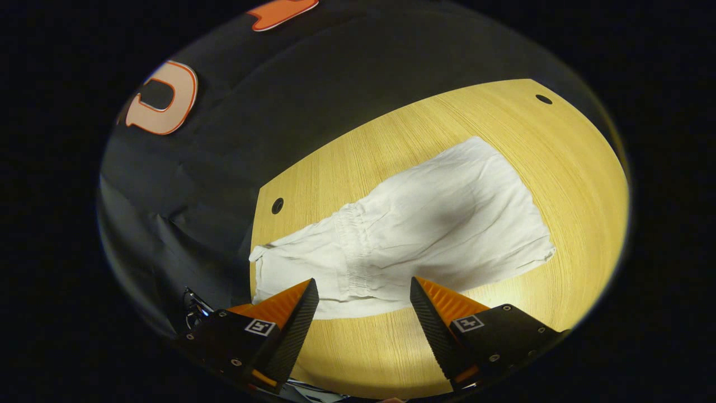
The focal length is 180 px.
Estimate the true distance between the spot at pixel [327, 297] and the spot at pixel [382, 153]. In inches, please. Approximately 13.6 inches
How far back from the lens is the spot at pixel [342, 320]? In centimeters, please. Approximately 25.8 centimeters
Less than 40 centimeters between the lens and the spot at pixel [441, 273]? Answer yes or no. Yes
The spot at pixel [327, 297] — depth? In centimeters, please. Approximately 27.0 centimeters
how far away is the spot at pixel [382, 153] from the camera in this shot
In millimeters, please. Approximately 376 millimeters
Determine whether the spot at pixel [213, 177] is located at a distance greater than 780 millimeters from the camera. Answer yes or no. No
